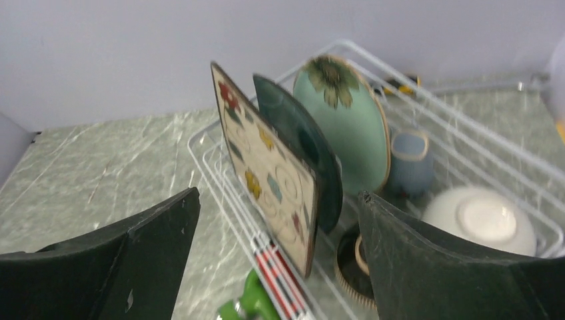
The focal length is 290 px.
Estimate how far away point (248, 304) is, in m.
0.373
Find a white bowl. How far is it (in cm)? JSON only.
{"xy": [470, 211], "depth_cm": 30.6}
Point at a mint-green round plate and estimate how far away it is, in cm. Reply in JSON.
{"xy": [334, 93], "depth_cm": 38.5}
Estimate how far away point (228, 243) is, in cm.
45.6
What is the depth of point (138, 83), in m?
0.606
